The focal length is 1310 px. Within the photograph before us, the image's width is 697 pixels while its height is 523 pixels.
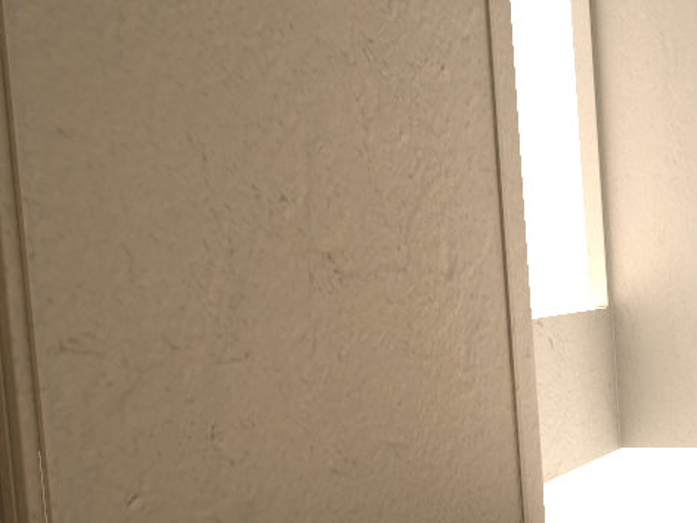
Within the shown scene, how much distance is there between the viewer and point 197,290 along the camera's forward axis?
4016 mm

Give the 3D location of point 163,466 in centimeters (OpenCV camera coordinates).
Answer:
(-54, 59, 381)

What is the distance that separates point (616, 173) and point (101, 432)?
7.28 meters

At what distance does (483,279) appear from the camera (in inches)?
229

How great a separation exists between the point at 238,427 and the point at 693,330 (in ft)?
21.4

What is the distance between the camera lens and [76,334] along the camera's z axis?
3.55 m

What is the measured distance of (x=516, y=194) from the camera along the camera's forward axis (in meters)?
6.43

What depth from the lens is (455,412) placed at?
18.0 ft

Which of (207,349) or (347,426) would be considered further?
(347,426)

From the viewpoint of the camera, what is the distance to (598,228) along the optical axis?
1023 cm

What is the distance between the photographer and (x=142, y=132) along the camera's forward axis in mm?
3861

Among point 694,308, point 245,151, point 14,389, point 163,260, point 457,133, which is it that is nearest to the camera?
point 14,389

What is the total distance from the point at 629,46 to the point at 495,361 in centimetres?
502

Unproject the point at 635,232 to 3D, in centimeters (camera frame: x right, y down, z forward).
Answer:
(225, -23, 1017)

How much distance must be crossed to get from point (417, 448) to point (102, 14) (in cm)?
221

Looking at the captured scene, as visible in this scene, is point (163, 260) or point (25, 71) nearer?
point (25, 71)

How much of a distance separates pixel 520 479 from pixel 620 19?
17.3 ft

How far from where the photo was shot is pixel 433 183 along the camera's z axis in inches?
215

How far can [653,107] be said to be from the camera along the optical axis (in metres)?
10.1

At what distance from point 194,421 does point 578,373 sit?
5998 millimetres

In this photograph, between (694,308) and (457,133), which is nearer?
(457,133)

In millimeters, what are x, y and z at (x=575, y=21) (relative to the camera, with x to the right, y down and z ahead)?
(1770, -1864, 10301)

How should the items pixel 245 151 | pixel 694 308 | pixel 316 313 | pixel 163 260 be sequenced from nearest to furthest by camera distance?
pixel 163 260, pixel 245 151, pixel 316 313, pixel 694 308
